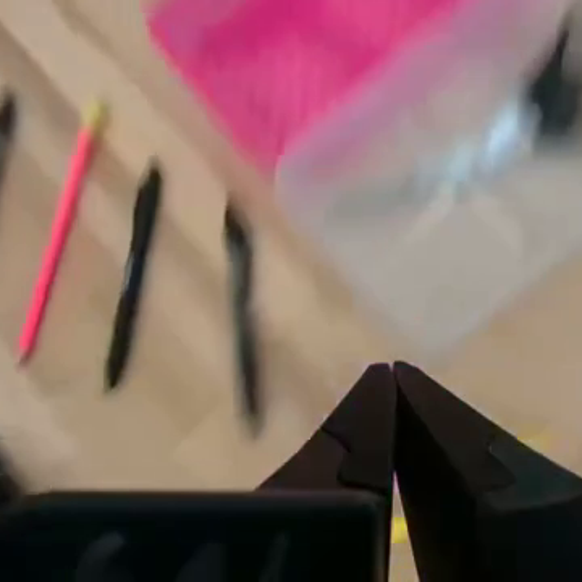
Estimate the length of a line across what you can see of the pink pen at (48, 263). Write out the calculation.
Actual size ≈ 17.9 cm
Edges: (19, 359), (98, 102)
Size in pixels = sqrt((98 - 19)^2 + (359 - 102)^2) = 269 px
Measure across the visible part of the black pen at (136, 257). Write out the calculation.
Actual size ≈ 14.3 cm
Edges: (110, 389), (155, 164)
Size in pixels = sqrt((155 - 110)^2 + (389 - 164)^2) = 229 px
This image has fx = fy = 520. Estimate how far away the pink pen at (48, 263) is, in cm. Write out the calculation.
Depth = focal length * actual size / size in pixels = 520 * 17.9 / 269 = 34.6 cm
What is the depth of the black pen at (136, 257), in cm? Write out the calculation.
Depth = focal length * actual size / size in pixels = 520 * 14.3 / 229 = 32.5 cm
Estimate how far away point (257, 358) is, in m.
0.304
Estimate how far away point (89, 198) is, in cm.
33.2
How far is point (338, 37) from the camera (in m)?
0.305
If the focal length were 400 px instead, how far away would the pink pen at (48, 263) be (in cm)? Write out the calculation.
Depth = focal length * actual size / size in pixels = 400 * 17.9 / 269 = 26.6 cm
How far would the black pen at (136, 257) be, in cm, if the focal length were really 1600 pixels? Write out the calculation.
Depth = focal length * actual size / size in pixels = 1600 * 14.3 / 229 = 99.9 cm
